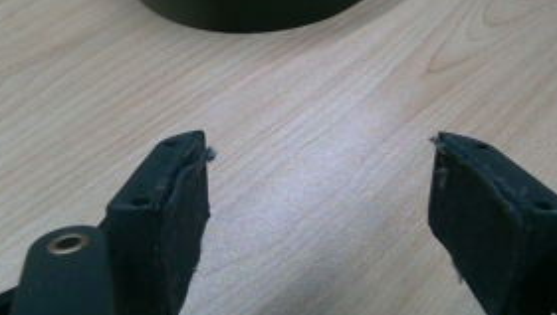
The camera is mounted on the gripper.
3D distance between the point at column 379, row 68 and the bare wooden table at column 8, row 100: 6.4 inches.
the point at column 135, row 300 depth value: 3.0 inches.
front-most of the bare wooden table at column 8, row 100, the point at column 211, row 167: The point at column 211, row 167.
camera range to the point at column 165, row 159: 3.4 inches.
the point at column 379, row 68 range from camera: 7.3 inches.
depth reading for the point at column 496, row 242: 3.0 inches.
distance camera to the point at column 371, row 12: 8.2 inches.
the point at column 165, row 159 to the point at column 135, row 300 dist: 1.1 inches.
